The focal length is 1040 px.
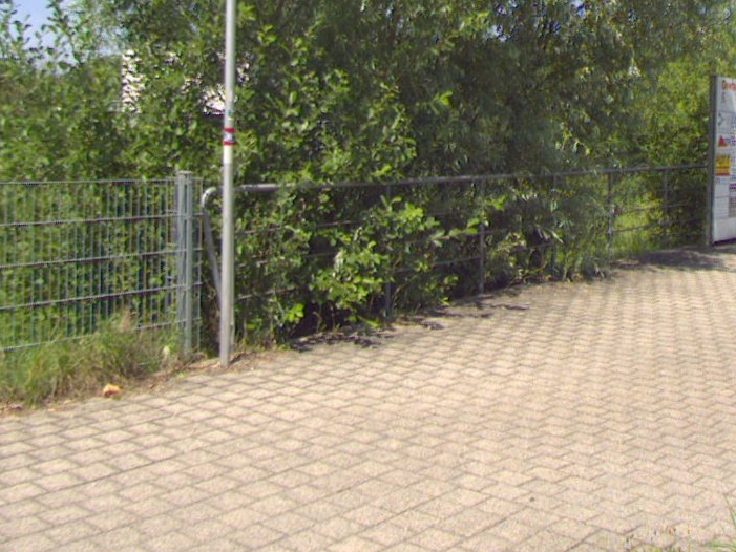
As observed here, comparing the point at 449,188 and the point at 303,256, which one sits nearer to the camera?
the point at 303,256

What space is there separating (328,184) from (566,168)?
3984 mm

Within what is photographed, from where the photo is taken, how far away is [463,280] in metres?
9.62

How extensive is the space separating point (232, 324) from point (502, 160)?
11.8ft

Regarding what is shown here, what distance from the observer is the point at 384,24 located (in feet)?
29.5

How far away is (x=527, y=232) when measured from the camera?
9953mm

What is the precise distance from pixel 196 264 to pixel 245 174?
0.70 m

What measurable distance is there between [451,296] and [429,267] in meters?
0.39

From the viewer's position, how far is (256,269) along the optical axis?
7.06 m

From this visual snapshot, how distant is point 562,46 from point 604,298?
3.44m

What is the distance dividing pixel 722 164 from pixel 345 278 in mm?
7420

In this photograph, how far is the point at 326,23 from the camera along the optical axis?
9.22 m

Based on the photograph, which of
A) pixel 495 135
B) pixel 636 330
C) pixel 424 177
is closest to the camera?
pixel 636 330

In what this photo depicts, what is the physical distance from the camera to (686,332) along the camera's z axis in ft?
25.1

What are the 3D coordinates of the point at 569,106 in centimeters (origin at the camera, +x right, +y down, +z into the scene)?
(215, -174, 1090)

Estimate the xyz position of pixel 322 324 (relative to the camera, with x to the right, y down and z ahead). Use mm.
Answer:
(-369, 388, 8882)

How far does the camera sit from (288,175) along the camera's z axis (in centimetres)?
702

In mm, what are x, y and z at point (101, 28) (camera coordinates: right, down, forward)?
(-1979, -1771, 7729)

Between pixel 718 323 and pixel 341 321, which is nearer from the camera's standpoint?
pixel 341 321

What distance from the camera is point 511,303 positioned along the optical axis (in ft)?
27.7

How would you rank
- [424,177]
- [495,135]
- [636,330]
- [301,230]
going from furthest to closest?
[495,135] > [424,177] > [636,330] > [301,230]

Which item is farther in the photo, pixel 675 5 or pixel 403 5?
pixel 675 5

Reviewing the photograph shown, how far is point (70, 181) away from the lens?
7.10 meters
